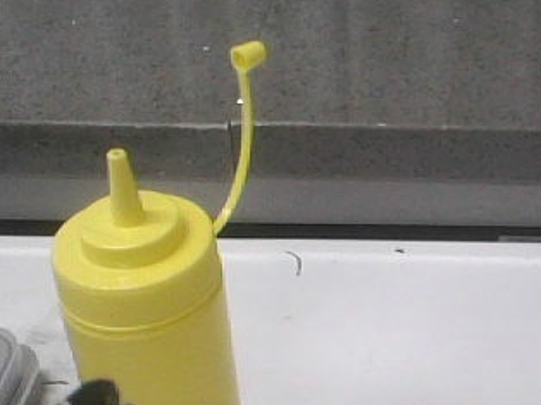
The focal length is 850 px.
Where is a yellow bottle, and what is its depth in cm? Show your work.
Position in the image: (136, 257)
Endpoints: (59, 292), (224, 298)
Apparent size = √((224 - 59)² + (298 - 292)²) = 165 px
Real size ≈ 6.0 cm
Depth = focal length × real size / apparent size = 850 × 6.0 / 165 = 30.9 cm
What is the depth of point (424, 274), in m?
0.554
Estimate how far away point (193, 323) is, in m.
0.320
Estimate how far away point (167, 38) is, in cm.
62.7
